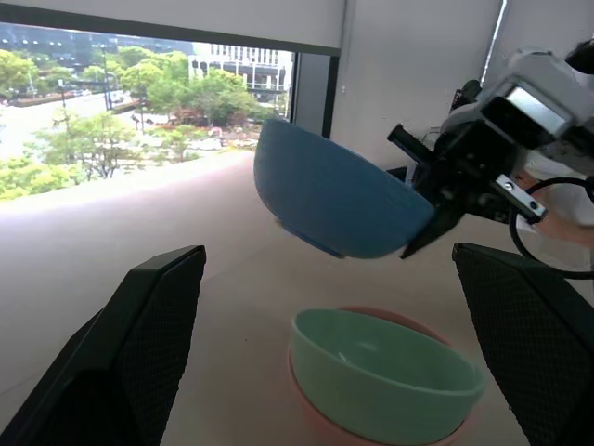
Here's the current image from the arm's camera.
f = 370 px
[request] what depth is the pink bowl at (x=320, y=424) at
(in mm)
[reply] 226 mm.
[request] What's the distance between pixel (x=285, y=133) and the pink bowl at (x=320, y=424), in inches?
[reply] 6.9 in.
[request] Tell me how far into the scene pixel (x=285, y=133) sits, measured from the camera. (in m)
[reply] 0.183 m.
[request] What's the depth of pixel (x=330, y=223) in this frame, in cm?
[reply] 20.3 cm.
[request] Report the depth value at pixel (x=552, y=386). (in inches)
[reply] 2.5 in.
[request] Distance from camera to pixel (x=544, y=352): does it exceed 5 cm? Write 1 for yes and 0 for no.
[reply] 1
